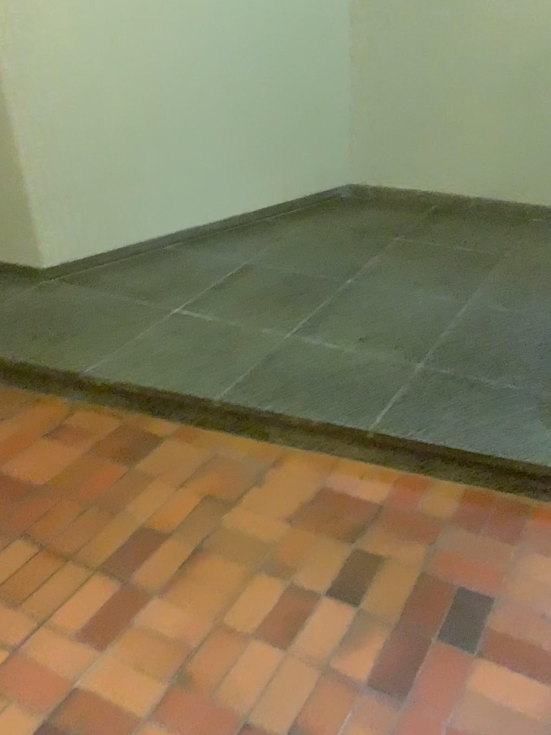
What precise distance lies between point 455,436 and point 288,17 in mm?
2516

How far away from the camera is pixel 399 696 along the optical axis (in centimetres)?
169

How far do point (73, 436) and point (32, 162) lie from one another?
1.32 metres

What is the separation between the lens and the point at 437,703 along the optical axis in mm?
1667

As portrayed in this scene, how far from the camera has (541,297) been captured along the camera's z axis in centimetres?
311

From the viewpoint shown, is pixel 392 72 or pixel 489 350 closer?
pixel 489 350

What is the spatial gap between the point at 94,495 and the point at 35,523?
20 cm

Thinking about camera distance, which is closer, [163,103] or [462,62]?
[163,103]

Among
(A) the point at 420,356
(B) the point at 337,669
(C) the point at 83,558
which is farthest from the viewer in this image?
(A) the point at 420,356

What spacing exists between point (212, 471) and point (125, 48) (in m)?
2.00

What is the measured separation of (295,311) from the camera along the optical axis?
3083mm

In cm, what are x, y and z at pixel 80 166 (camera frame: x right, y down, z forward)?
(-89, -92, 338)

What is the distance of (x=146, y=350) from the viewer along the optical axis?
2845 millimetres

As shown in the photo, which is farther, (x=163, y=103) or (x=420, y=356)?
(x=163, y=103)

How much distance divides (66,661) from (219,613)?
392 millimetres

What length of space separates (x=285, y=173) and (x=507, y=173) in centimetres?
120

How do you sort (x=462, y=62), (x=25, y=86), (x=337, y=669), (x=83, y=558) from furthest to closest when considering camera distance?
(x=462, y=62) > (x=25, y=86) > (x=83, y=558) > (x=337, y=669)

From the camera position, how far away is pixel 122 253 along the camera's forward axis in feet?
12.1

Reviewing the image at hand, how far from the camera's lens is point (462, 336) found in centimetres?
285

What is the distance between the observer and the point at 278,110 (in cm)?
395

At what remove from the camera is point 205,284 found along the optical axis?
3.36m

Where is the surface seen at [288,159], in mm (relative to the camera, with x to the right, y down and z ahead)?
(73, -1155, 4119)

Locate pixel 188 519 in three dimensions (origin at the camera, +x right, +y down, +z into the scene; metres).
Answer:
(-0.27, 0.46, 2.25)
